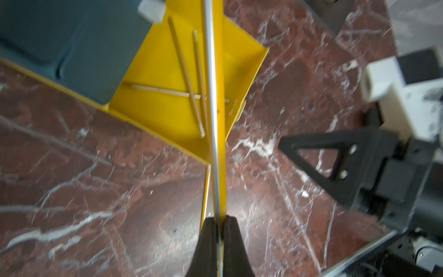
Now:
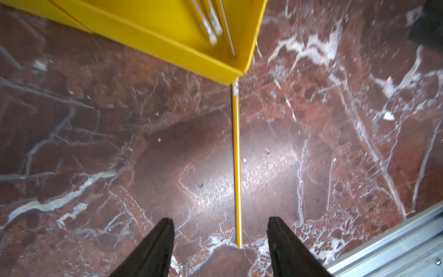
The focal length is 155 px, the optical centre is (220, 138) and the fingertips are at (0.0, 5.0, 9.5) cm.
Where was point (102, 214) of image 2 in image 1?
[90, 248]
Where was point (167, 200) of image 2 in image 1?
[146, 240]
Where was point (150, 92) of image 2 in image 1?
[153, 159]
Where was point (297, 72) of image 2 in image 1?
[249, 159]
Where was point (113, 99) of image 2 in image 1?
[126, 160]
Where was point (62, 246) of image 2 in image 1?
[45, 275]
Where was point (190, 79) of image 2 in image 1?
[181, 154]
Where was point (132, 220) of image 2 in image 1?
[114, 255]
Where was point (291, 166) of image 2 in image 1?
[241, 222]
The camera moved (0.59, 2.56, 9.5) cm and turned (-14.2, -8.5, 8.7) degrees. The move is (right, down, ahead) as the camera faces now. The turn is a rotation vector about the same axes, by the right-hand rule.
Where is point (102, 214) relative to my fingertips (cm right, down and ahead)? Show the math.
Match in image 1: (90, 248)
Lens distortion: small
With the camera's turn undone = (90, 248) rotated by (14.2, 8.5, -8.7) degrees = (149, 204)
Disparity in x = 149 - 102 = 47 px
Pixels from centre = 149 - 220 = -71 px
Depth = (focal length * move right - pixels from centre * move ahead) / disparity = (155 * 0.59 - (-71) * 9.5) / 47 = (91.45 - (-674.5)) / 47 = 765.95 / 47 = 16.3 cm
Right of the camera: about -12.4 cm
Down from the camera: about 7.6 cm
From the fingertips = (right, down, depth) - fingertips = (-12.4, 7.6, 16.3) - (0.0, 5.0, 9.5) = (-12.4, 2.6, 6.8) cm
Between the fingers? no
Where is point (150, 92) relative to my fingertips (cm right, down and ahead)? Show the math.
Match in image 1: (153, 159)
Lens distortion: small, but non-square pixels can throw off triangulation
Depth: about 16.0 cm
Right of the camera: about -7.2 cm
Down from the camera: about -4.4 cm
From the fingertips = (right, down, depth) - fingertips = (-7.2, -4.4, 16.0) - (0.0, 5.0, 9.5) = (-7.2, -9.4, 6.5) cm
Between the fingers? no
